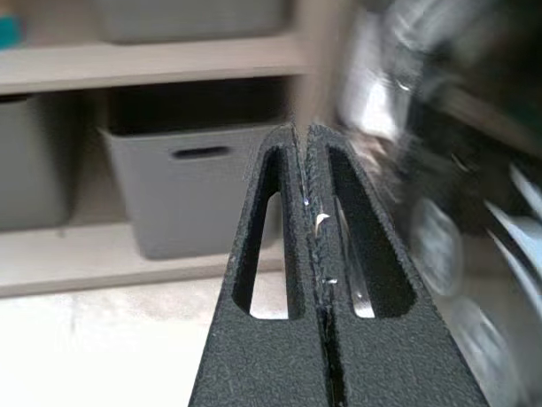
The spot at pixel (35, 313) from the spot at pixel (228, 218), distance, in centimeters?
about 36.2 cm
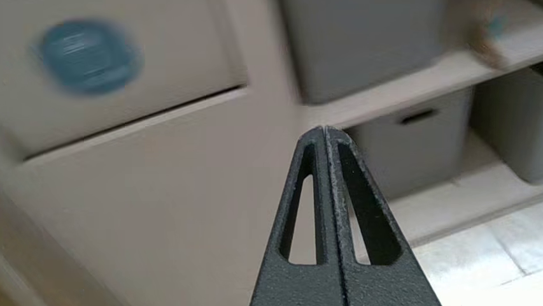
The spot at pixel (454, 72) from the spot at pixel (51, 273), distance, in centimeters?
about 72.0 cm
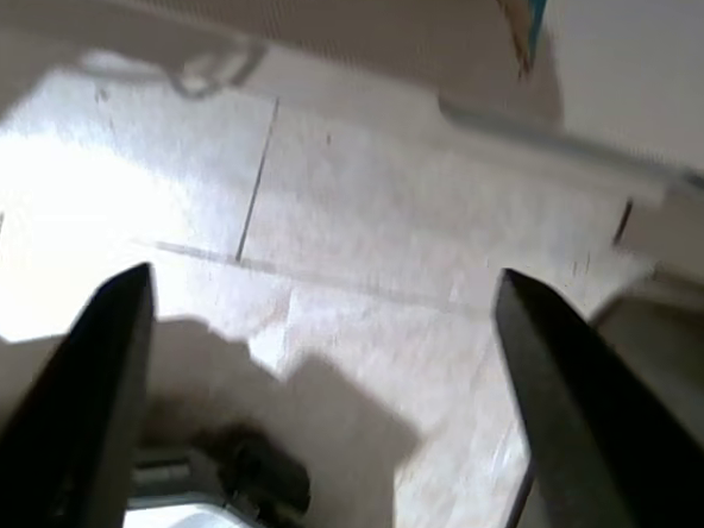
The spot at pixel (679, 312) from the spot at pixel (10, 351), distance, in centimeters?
about 61.0 cm
